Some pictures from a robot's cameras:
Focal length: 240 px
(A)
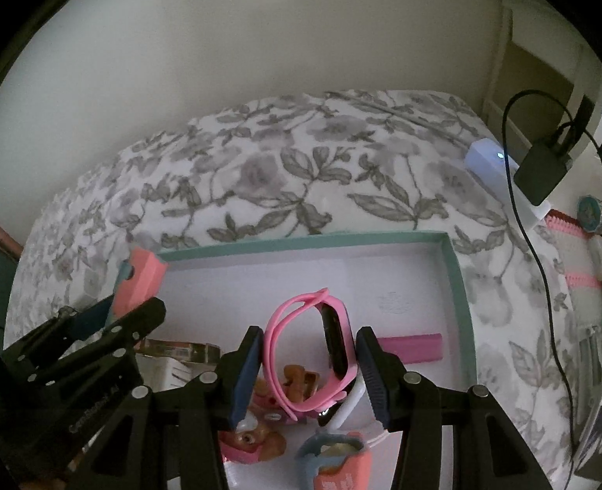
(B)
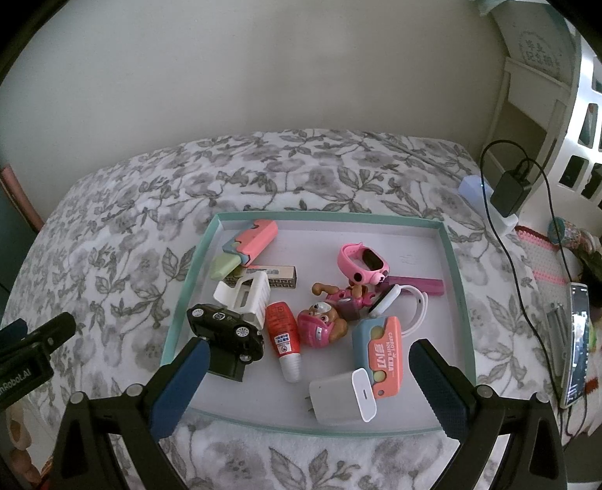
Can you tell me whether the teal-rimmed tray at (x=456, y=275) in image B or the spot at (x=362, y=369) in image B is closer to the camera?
It's the spot at (x=362, y=369) in image B.
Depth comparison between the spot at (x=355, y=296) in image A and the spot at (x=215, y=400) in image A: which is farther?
the spot at (x=355, y=296) in image A
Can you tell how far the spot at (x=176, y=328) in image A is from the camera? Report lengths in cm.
The camera is 17.8 cm from the spot at (x=176, y=328) in image A.
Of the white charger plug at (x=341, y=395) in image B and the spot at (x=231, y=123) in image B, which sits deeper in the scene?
Probably the spot at (x=231, y=123) in image B.
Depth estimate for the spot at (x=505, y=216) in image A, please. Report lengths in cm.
18.5 cm or so.
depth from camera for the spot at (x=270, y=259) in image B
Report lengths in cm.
28.0 cm.
